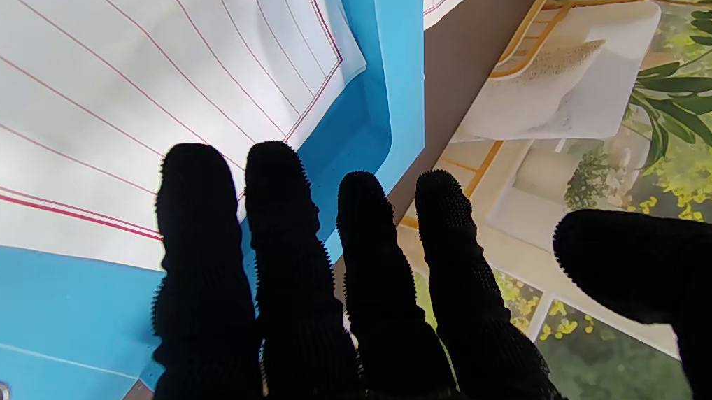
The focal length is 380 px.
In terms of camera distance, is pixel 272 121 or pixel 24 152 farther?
pixel 272 121

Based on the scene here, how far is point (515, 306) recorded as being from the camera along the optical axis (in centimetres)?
44.5

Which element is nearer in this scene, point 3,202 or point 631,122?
point 3,202

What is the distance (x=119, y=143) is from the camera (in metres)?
0.151

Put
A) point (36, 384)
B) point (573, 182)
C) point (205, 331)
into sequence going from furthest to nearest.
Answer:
point (573, 182) → point (36, 384) → point (205, 331)

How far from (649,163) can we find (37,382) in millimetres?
591

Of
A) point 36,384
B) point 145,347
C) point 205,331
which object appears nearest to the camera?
point 205,331

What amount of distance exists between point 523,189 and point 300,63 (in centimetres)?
38.0

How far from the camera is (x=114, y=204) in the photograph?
0.162 meters

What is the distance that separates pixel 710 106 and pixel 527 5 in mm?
344

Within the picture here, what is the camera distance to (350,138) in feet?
1.048

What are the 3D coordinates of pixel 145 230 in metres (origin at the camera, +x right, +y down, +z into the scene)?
(-0.095, 0.013, 0.183)

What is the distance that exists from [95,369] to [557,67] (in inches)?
25.69

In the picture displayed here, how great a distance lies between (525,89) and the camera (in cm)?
57.2

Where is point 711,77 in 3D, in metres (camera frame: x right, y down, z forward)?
(0.491, -0.168, 0.472)

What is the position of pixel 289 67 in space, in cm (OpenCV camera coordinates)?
(-3.7, -7.5, 21.6)

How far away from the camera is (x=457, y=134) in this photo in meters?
0.569

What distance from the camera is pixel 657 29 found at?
1.786 feet

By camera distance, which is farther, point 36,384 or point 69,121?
point 36,384

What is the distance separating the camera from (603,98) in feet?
1.689

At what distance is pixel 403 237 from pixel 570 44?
1.399 feet

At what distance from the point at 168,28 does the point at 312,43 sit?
0.321 feet

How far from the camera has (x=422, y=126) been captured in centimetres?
29.5
